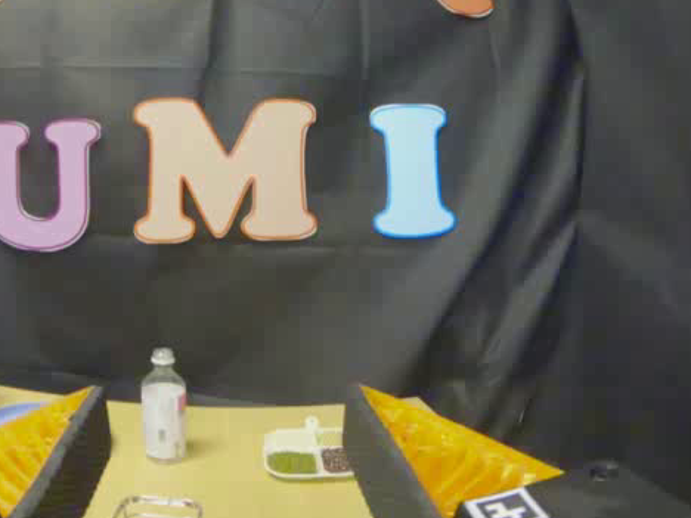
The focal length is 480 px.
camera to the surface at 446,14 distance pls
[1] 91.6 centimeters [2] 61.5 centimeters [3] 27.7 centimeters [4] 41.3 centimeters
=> [1]
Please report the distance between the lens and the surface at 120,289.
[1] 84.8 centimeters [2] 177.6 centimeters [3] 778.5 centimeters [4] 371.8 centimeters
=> [1]
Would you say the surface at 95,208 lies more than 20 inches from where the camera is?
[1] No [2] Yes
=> [2]
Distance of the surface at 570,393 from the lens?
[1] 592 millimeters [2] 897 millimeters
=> [2]
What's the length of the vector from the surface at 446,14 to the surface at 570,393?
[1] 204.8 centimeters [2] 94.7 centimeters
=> [2]
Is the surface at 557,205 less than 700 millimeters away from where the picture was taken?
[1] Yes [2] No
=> [2]
